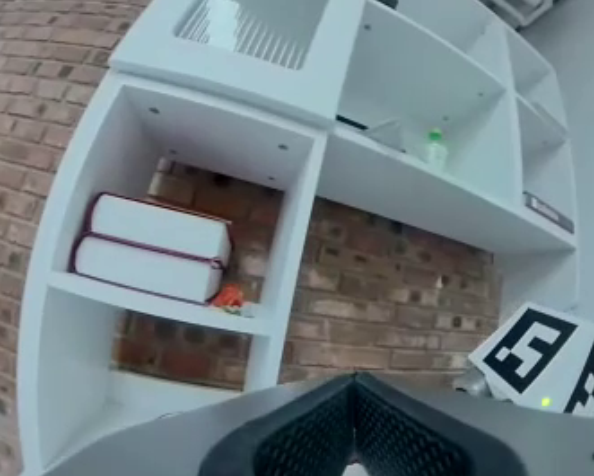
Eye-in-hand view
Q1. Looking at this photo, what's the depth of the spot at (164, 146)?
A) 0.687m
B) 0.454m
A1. B)

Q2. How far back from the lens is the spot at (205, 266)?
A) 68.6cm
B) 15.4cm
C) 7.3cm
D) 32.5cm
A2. D)

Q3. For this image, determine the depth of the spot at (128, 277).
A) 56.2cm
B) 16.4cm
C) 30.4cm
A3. C)

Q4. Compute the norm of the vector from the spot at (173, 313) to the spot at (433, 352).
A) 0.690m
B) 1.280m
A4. A)

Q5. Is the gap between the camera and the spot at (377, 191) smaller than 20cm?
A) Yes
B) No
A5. B)

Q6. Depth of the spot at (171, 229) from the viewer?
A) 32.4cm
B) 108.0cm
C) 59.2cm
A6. A)

